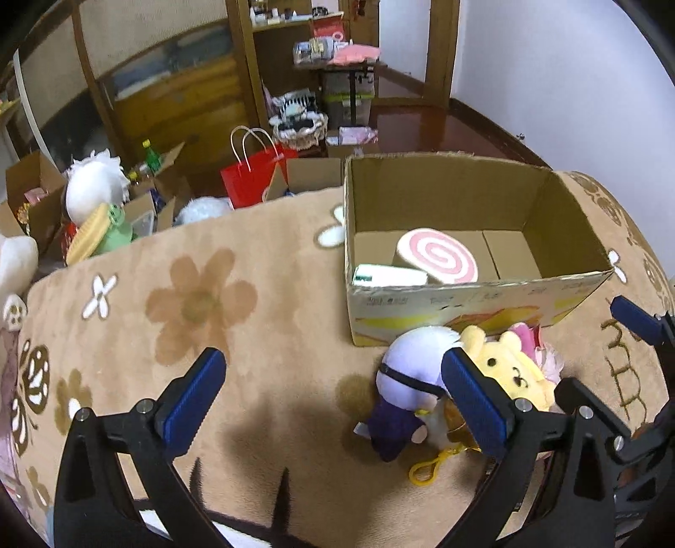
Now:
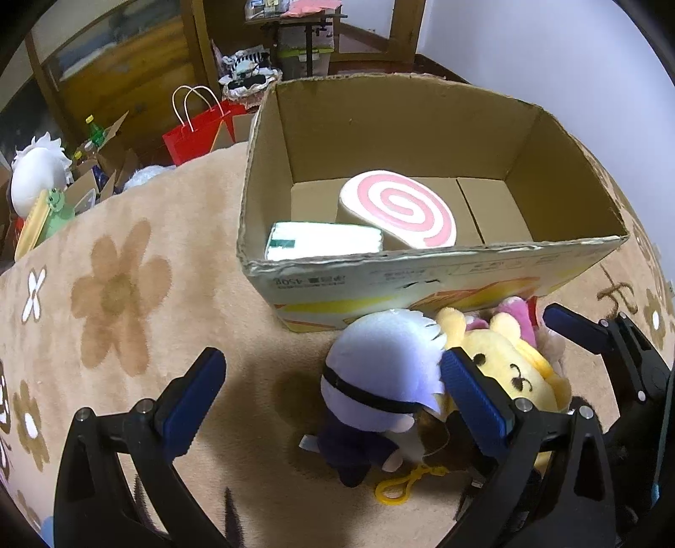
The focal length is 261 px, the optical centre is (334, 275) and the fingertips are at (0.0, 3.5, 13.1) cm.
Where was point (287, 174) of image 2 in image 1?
[354, 226]
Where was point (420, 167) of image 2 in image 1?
[453, 223]
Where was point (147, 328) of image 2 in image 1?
[229, 336]
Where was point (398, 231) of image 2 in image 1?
[437, 274]
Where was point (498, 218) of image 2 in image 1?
[513, 261]
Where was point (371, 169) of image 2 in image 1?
[418, 227]
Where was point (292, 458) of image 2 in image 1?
[345, 442]
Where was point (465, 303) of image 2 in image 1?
[484, 326]
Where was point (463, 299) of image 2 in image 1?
[482, 322]
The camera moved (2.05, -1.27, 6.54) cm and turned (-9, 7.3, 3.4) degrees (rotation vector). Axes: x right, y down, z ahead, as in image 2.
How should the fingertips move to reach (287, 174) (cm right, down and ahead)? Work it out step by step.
Same point in image 1: (354, 226)
Lens distortion: too large to triangulate
Depth ≈ 20.4 cm
Right of the camera ≈ -3.9 cm
Down from the camera ≈ -8.4 cm
From the fingertips = (right, down, depth) − fingertips = (-3.9, -8.4, 20.4) − (0.0, 3.5, 13.1) = (-3.9, -11.9, 7.3) cm
Would closing now pinch that exact spot? no
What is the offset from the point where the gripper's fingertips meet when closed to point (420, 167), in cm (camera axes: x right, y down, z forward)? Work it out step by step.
Same point in image 1: (453, 223)
Lens distortion: too large to triangulate
Depth ≈ 22.5 cm
Right of the camera ≈ 8.2 cm
Down from the camera ≈ -10.3 cm
From the fingertips = (right, down, depth) − fingertips = (8.2, -10.3, 22.5) − (0.0, 3.5, 13.1) = (8.2, -13.8, 9.4) cm
Would closing now pinch that exact spot? no
